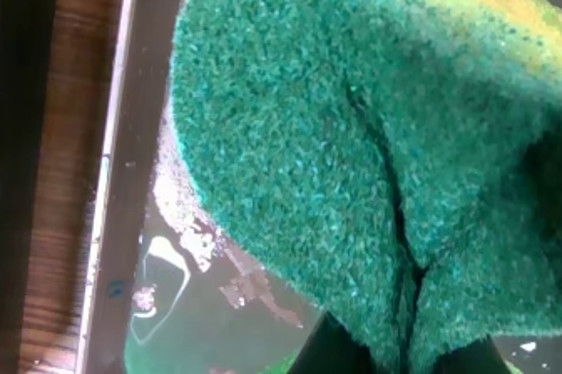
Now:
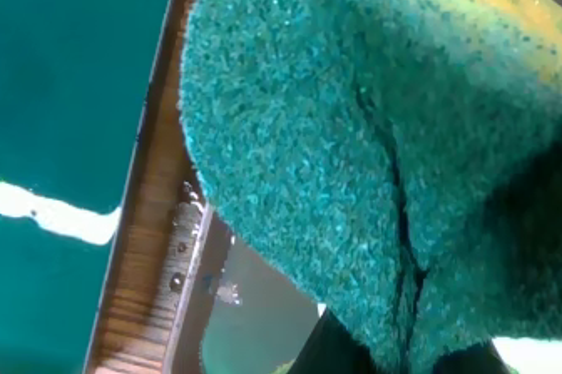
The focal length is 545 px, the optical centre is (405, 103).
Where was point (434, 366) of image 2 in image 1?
on the gripper
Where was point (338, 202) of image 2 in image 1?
moved
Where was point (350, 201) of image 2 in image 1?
moved
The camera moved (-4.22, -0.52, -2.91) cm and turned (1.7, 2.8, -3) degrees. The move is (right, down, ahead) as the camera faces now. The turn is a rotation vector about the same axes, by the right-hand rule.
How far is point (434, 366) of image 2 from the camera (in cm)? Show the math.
Same point in image 1: it moves with the camera, so can't triangulate
Depth by eye ~ 6.0 cm
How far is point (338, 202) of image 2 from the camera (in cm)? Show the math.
Same point in image 1: it moved, so can't triangulate
Depth by eye ~ 7.1 cm
